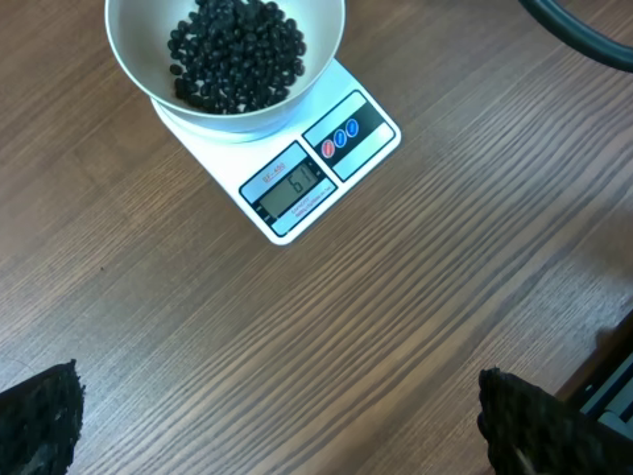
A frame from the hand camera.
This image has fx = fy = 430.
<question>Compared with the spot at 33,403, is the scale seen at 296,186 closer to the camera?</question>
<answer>no</answer>
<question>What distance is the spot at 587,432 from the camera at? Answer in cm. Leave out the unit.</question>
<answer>6.9</answer>
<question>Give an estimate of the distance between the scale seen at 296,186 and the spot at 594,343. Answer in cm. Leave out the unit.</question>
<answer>29.7</answer>
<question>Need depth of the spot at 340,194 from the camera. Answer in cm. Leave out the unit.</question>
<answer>37.0</answer>
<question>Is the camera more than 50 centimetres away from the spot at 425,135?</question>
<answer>no</answer>
